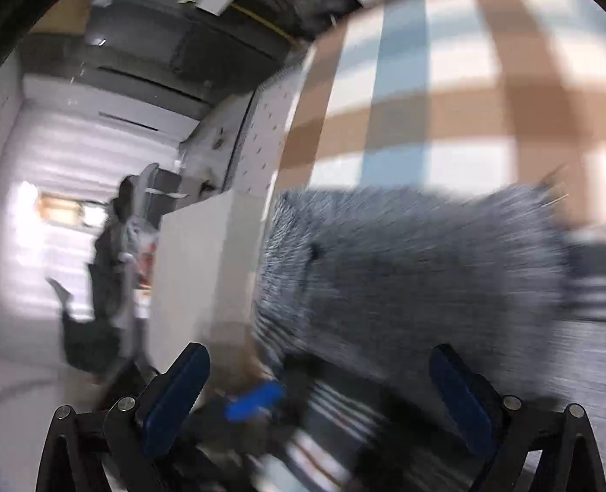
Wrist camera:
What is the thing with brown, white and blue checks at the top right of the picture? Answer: A checked cloth
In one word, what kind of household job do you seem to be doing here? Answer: Laundry
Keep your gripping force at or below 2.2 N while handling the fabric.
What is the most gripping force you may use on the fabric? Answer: You may use a gripping force of at most 2.2 N.
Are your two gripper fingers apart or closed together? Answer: Spread apart
From where this photo was taken, how far away is pixel (x=441, y=220), in millimetres? Answer in JSON. Answer: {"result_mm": 153}
